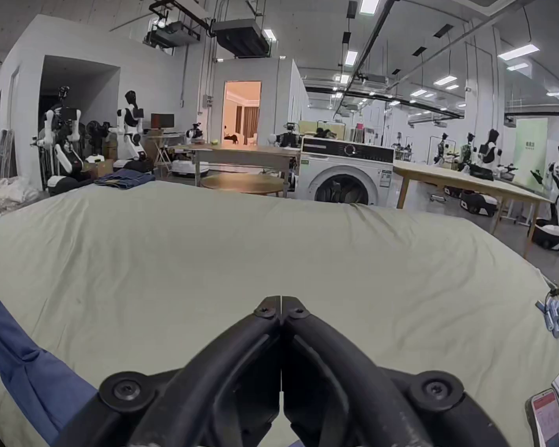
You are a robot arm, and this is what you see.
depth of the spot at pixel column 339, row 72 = 678 cm
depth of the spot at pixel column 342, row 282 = 43 cm
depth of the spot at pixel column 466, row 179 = 114 cm
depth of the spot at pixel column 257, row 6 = 470 cm
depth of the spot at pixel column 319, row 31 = 597 cm
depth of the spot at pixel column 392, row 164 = 122 cm
